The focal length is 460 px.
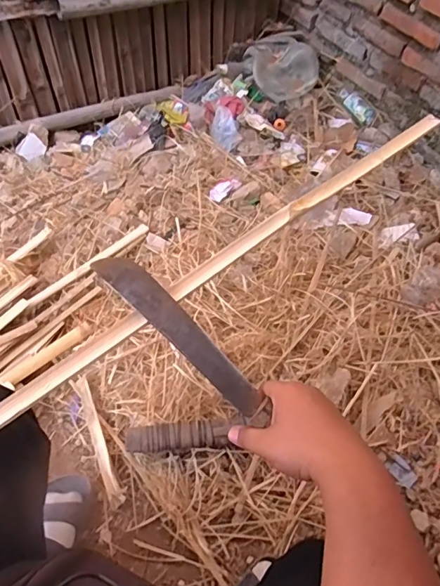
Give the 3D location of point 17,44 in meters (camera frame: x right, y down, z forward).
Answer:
(-0.511, -0.627, 1.161)

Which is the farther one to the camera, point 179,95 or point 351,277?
point 179,95

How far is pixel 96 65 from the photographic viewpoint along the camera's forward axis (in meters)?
1.309

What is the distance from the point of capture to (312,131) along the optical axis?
1360 millimetres

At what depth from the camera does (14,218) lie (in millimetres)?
1126

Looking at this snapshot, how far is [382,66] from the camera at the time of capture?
4.394ft

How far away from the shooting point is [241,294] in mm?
971

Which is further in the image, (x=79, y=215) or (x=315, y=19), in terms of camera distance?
(x=315, y=19)

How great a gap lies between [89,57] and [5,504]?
120.8cm

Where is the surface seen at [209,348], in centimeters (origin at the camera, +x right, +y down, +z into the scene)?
(-1.0, 5.6, 46.2)

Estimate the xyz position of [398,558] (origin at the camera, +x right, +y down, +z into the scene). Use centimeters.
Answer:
(12.4, 18.4, 32.0)

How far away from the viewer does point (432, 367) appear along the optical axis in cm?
89.3

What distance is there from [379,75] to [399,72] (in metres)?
0.068

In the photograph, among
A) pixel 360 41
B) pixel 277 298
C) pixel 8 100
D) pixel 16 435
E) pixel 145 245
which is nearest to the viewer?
pixel 16 435

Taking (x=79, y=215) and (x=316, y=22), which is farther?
(x=316, y=22)

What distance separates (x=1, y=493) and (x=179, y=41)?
134.8cm

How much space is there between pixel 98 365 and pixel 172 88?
975mm

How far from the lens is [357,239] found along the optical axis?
43.06 inches

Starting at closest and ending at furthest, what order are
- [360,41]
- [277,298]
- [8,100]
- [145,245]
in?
1. [277,298]
2. [145,245]
3. [8,100]
4. [360,41]

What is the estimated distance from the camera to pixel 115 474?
31.77 inches

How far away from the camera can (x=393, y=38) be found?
4.214ft

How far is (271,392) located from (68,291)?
659 millimetres

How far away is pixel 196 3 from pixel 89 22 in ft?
1.079
